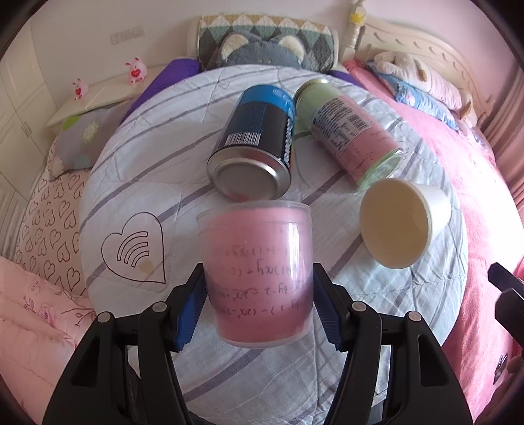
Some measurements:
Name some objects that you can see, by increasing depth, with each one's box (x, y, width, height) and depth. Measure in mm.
beige paper cup: [360, 178, 91, 91], 124 mm
black and blue can: [207, 85, 88, 116], 129 mm
pink and green can: [294, 78, 108, 112], 154 mm
plush toy: [216, 31, 93, 38], 641 mm
pink pig figurine: [126, 57, 21, 27], 752 mm

